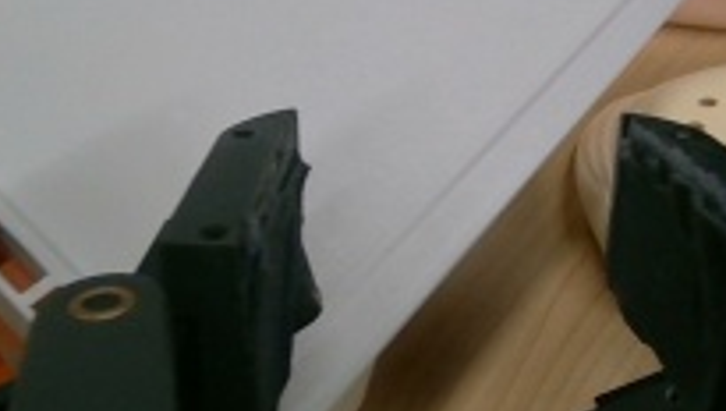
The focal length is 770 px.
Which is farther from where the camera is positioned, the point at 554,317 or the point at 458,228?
the point at 554,317

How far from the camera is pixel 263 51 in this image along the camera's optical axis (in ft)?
0.470

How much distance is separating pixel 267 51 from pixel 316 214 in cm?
3.4

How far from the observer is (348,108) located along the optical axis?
14.3 cm

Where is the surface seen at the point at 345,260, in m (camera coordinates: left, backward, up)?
(0.003, -0.128, -0.009)

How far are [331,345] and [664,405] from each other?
4.92 inches

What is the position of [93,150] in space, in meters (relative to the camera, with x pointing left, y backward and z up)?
(0.043, -0.125, 0.009)

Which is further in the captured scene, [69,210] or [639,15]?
[639,15]

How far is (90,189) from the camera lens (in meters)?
0.122

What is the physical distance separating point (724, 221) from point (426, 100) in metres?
0.079

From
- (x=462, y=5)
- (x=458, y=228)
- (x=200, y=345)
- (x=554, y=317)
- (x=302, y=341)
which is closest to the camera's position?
(x=200, y=345)

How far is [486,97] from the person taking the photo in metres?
0.153

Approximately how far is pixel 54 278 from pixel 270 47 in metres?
0.058

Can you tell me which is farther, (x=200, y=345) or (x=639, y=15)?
(x=639, y=15)

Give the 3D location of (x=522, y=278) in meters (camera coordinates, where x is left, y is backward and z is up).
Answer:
(-0.070, -0.338, -0.032)

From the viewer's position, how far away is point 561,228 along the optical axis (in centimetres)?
35.6

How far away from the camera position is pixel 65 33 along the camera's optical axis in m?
0.133

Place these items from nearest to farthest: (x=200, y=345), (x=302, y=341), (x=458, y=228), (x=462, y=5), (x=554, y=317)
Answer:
1. (x=200, y=345)
2. (x=302, y=341)
3. (x=458, y=228)
4. (x=462, y=5)
5. (x=554, y=317)

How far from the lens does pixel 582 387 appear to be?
1.058 ft

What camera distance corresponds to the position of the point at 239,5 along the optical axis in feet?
0.480

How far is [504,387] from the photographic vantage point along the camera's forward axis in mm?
312

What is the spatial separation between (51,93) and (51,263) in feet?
0.102
